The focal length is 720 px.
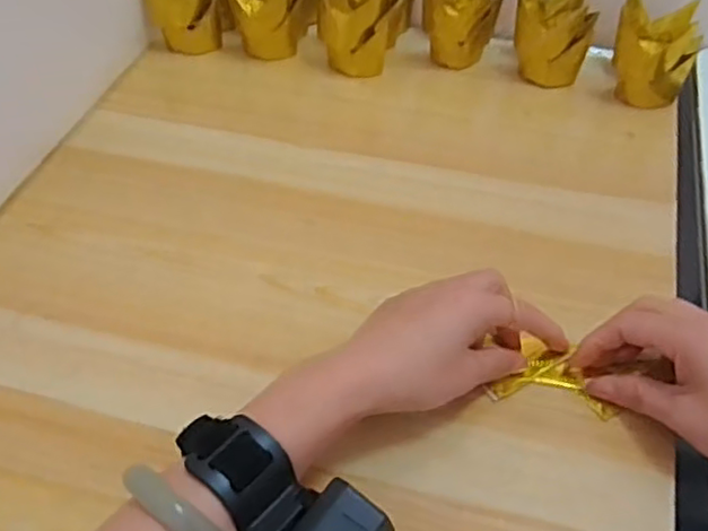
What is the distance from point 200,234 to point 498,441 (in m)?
0.242

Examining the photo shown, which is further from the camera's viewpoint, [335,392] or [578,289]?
[578,289]

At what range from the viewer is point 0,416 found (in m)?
0.393

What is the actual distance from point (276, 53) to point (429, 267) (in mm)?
285

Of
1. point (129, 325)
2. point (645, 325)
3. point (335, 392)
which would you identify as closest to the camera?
point (335, 392)

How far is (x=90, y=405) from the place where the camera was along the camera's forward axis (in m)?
0.398

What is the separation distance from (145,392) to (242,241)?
0.421 ft

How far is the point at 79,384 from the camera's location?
409 mm

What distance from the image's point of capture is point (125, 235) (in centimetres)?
49.3

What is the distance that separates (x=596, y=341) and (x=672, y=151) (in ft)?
0.800

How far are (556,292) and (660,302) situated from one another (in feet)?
0.257

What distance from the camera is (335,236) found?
0.491 meters

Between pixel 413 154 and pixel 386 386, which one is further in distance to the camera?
pixel 413 154

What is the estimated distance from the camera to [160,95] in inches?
24.59

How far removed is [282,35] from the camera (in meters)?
0.647

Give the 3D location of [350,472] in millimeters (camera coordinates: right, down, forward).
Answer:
(-2, 107, 361)

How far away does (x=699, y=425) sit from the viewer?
34.7 centimetres

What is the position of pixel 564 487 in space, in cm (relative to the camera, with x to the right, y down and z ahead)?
(10.7, 11.4, 36.1)

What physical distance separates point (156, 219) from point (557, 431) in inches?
11.72

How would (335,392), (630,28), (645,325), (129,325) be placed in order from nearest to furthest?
(335,392)
(645,325)
(129,325)
(630,28)

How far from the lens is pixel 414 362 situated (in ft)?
1.156

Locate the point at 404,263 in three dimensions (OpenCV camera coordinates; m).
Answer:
(0.033, 0.000, 0.474)

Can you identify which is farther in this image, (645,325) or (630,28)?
(630,28)
